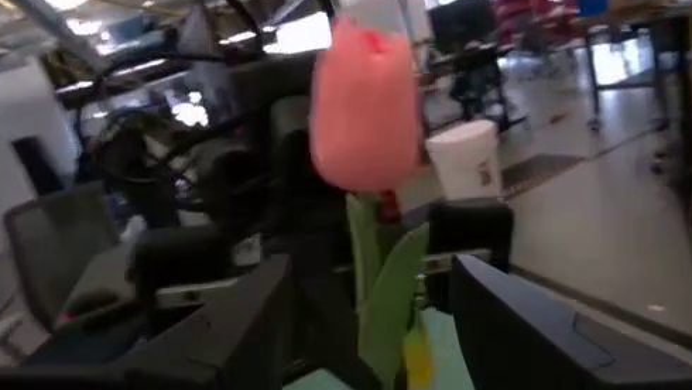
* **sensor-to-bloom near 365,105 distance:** 0.1 meters
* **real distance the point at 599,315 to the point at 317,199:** 2.1 meters
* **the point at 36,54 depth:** 4.8 meters
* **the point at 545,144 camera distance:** 4.2 meters
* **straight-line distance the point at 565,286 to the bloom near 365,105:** 2.4 meters
